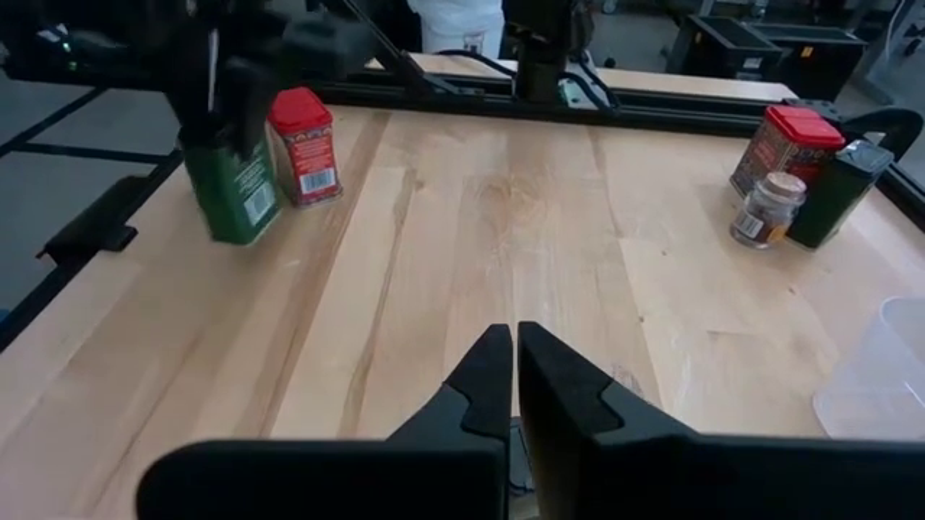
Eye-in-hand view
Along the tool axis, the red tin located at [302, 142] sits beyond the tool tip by 29 cm.
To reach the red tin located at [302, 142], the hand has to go left.
